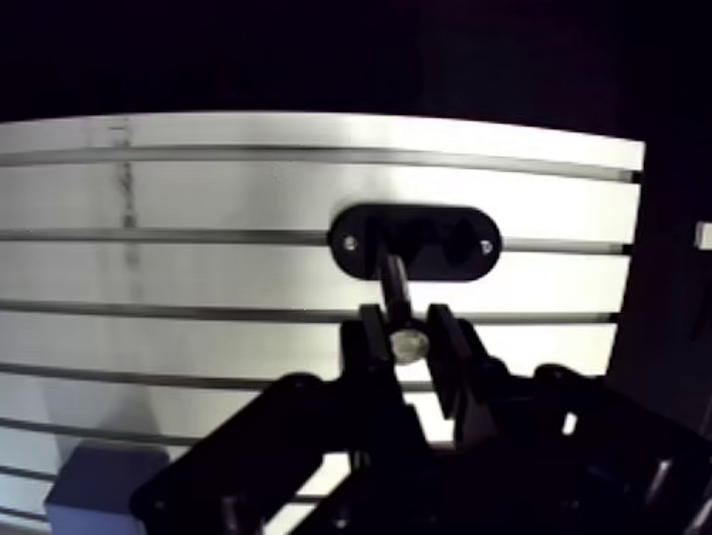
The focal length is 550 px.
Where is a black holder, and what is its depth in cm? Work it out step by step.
Location: (462, 242)
Edges: (327, 240), (502, 244)
Span in the image = sqrt((502 - 327)^2 + (244 - 240)^2) = 175 px
Real span ≈ 10.5 cm
Distance = focal length * real span / span in the image = 550 * 10.5 / 175 = 33.0 cm
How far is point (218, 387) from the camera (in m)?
0.358
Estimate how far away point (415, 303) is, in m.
0.338
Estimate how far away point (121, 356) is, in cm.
34.9
